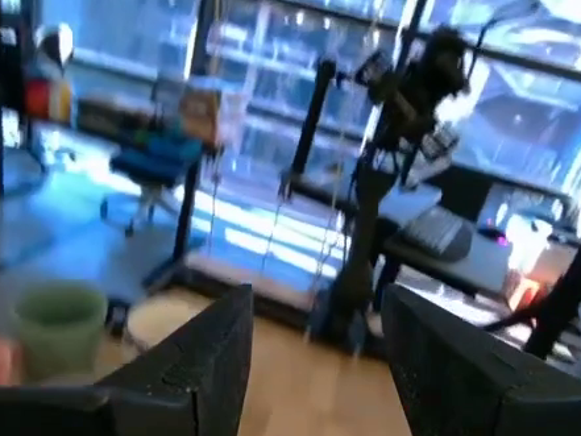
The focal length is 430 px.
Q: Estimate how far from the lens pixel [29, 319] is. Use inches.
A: I'd estimate 16.7 in.
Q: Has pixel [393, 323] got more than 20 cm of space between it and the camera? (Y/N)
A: N
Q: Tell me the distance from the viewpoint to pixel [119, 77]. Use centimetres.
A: About 378.6 cm from the camera.
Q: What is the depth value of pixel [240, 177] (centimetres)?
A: I'd estimate 364.4 cm.
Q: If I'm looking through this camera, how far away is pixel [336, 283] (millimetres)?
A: Maybe 914 mm.
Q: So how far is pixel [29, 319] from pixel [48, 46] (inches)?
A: Around 94.4 in, point to point.
